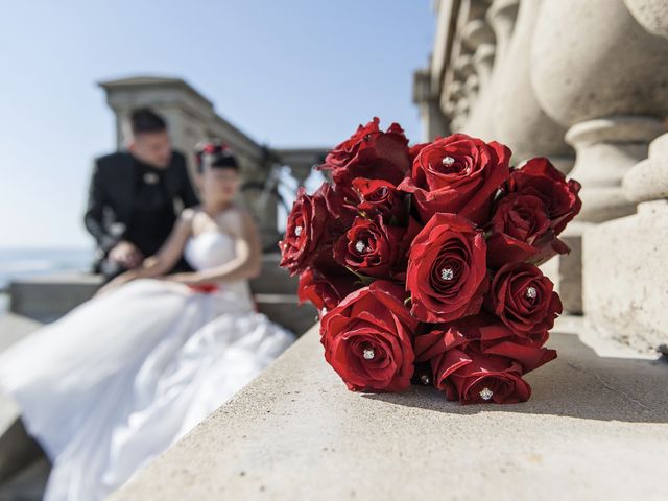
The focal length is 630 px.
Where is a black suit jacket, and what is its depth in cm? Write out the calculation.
Pixel: (121, 196)
Opposite edges: (84, 221), (185, 160)
Span in pixels = √((185 - 84)² + (221 - 160)²) = 118 px
Physical span ≈ 48.9 cm
Depth = focal length × physical span / span in pixels = 630 × 48.9 / 118 = 261.1 cm
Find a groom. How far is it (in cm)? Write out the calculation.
Pixel: (136, 196)
Opposite edges: (109, 280), (159, 117)
Span in pixels = √((159 - 109)² + (280 - 117)²) = 170 px
Physical span ≈ 70.1 cm
Depth = focal length × physical span / span in pixels = 630 × 70.1 / 170 = 259.8 cm
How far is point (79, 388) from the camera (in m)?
1.797
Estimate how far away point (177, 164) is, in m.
2.654
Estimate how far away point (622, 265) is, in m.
1.288
